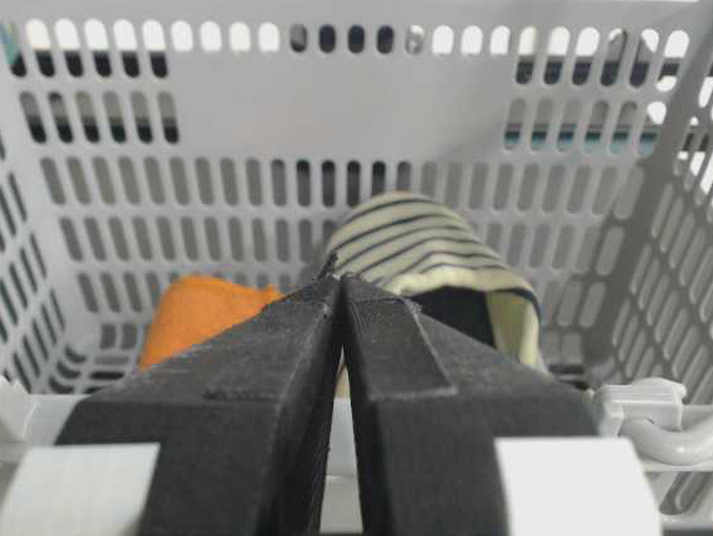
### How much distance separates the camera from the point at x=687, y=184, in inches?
17.5

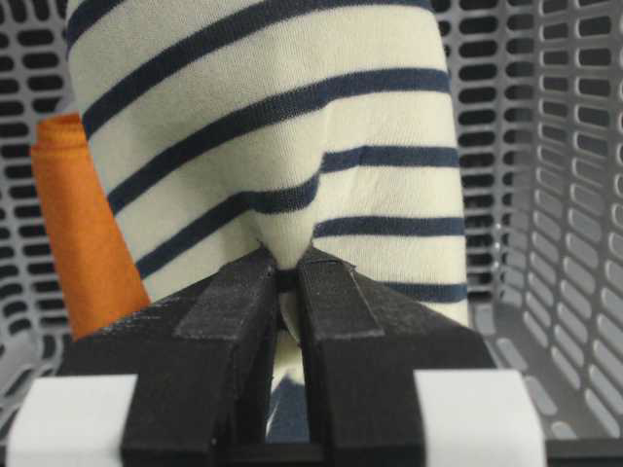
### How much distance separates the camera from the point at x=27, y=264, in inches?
16.0

